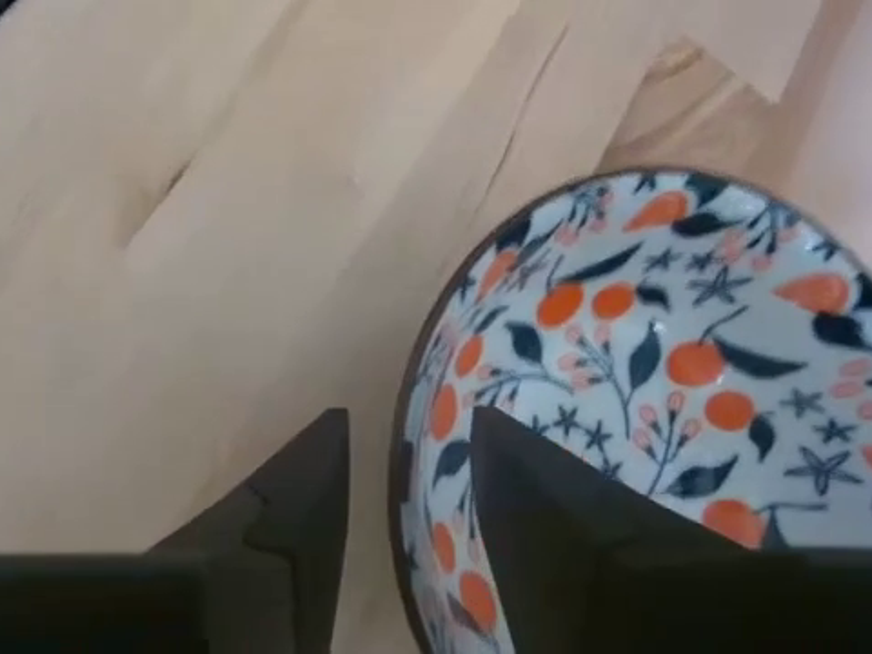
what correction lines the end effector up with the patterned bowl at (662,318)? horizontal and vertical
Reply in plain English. Pointing the fingers straight at the patterned bowl calls for a shift of 5.9 cm right and 1.1 cm up.
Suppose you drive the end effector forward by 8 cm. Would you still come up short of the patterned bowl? No
